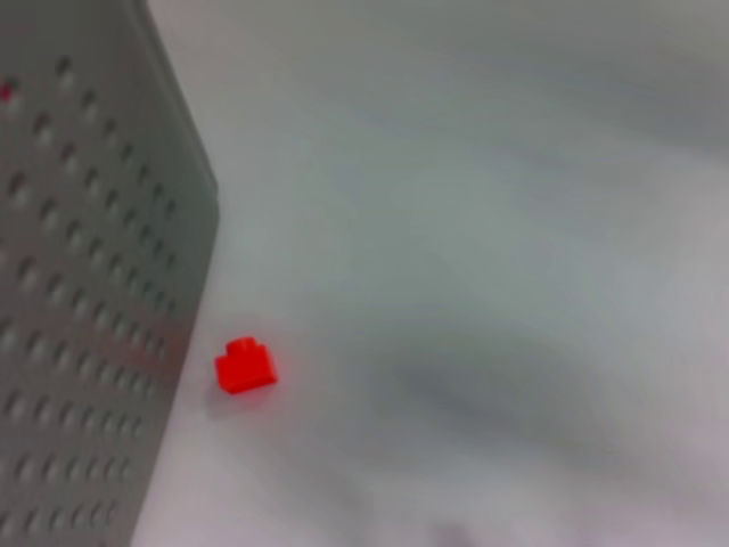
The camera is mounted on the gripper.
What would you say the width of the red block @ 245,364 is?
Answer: 1.7cm
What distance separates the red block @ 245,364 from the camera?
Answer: 20.5cm
